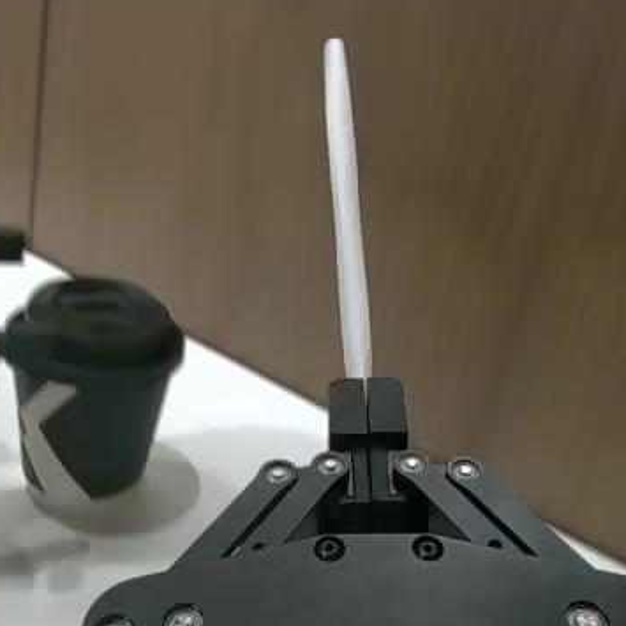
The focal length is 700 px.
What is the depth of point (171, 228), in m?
0.57
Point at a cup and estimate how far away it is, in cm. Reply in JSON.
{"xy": [89, 401], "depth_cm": 33.8}
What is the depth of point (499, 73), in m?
0.41
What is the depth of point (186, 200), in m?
0.56
